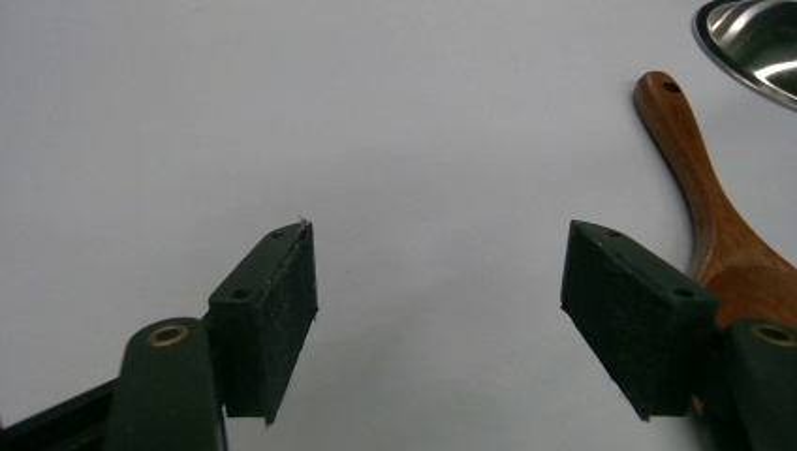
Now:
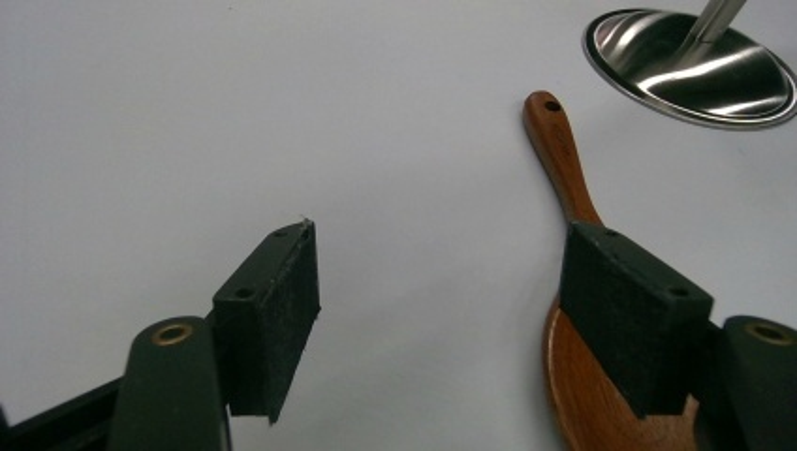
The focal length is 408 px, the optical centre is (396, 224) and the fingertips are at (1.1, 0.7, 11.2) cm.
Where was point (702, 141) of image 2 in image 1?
out of view
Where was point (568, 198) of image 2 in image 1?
[695, 182]
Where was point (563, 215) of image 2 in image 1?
[684, 200]
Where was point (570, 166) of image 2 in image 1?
[695, 149]
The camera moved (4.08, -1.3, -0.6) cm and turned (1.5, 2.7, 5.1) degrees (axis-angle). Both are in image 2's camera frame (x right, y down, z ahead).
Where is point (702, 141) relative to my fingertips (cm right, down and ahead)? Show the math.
Same point in image 1: out of view, so can't triangulate
Depth ≈ 23.9 cm
Right of the camera ≈ 18.1 cm
Down from the camera ≈ -4.9 cm
From the fingertips = (right, down, depth) - fingertips = (18.1, -4.9, 23.9) - (1.1, 0.7, 11.2) = (17.0, -5.6, 12.7) cm
Between the fingers? no
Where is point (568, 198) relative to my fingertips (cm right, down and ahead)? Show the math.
Same point in image 1: (695, 182)
Lens distortion: small
Without the rotation = (695, 182) rotated by (-1.5, -2.7, -5.1) degrees = (661, 169)
Disparity in x = 661 - 568 = 93 px
Pixels from centre = 661 - 396 = 265 px
Depth = (focal length * move right - pixels from centre * move ahead) / disparity = (408 * 4.08 - 265 * (-0.6)) / 93 = (1664.64 - (-159)) / 93 = 1823.64 / 93 = 19.6 cm
Right of the camera = (x - centre x) * depth / focal length = (568 - 396) * 19.6 / 408 = 8.3 cm
Down from the camera = (y - centre y) * depth / focal length = (198 - 224) * 19.6 / 408 = -1.2 cm
From the fingertips = (right, down, depth) - fingertips = (8.3, -1.2, 19.6) - (1.1, 0.7, 11.2) = (7.2, -1.9, 8.4) cm
Between the fingers? no
